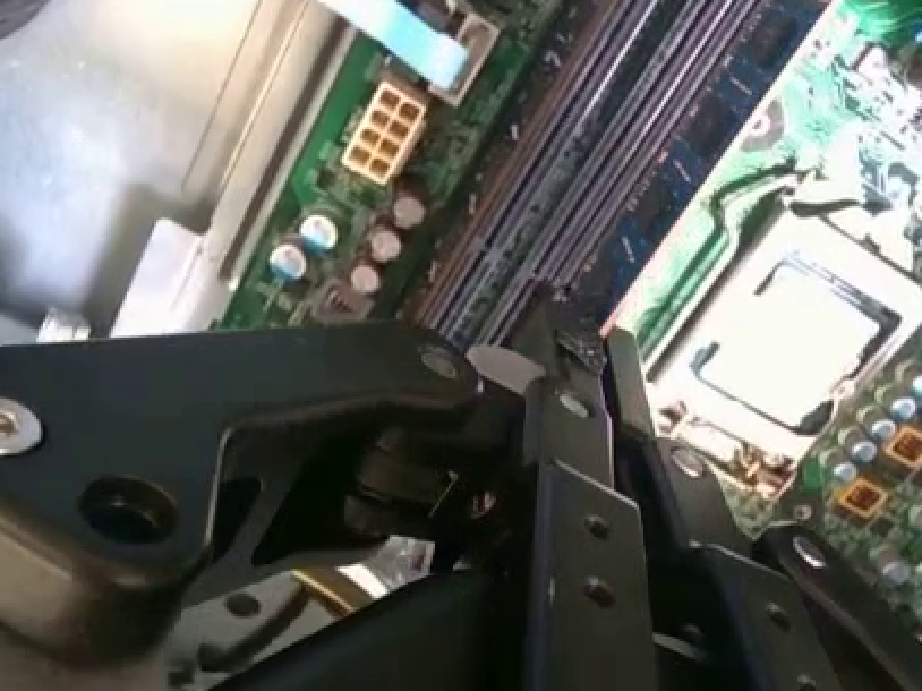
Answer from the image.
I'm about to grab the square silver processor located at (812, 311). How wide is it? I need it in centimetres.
roughly 5.6 centimeters

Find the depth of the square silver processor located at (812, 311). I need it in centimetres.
Looks like 20.9 centimeters.

